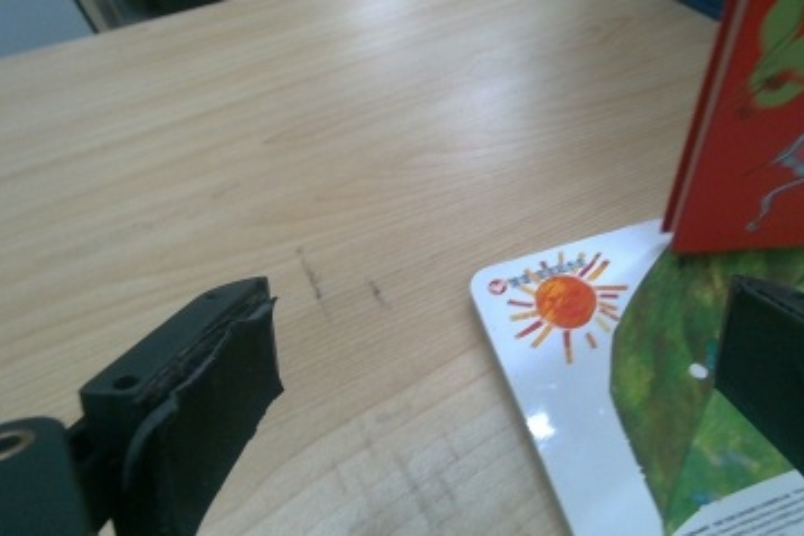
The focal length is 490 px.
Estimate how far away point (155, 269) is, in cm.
20.6
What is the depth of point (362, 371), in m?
0.175
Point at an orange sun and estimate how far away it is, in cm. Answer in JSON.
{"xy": [572, 300], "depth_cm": 17.7}
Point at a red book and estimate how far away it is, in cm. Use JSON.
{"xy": [796, 177], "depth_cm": 15.7}
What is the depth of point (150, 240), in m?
0.216
